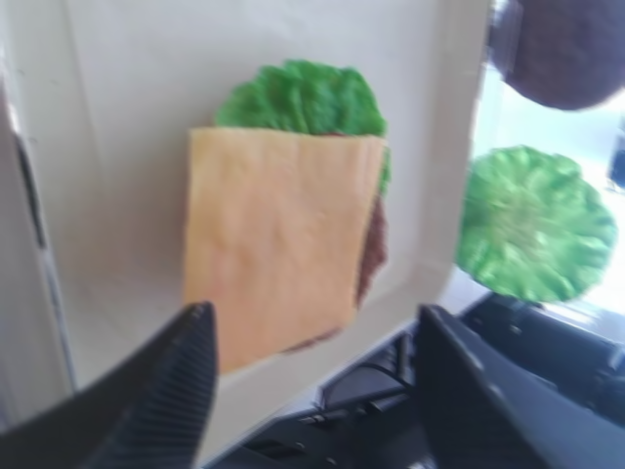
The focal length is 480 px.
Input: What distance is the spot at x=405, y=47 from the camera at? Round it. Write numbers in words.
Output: twenty-six centimetres
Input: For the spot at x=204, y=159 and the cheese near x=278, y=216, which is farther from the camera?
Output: the cheese near x=278, y=216
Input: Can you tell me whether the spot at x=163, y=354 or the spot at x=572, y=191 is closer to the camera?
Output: the spot at x=163, y=354
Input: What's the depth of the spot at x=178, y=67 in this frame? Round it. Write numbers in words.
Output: eighteen centimetres
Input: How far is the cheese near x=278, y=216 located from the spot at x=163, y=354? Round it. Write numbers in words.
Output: eight centimetres
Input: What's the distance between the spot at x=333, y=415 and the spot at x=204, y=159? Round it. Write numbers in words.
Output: fifty-two centimetres
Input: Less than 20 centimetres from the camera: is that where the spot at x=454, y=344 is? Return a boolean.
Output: true
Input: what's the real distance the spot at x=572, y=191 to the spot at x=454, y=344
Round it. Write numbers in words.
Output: twenty-seven centimetres
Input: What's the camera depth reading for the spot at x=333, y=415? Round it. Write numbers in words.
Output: fifty-eight centimetres
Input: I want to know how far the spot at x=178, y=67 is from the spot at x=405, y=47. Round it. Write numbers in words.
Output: fourteen centimetres
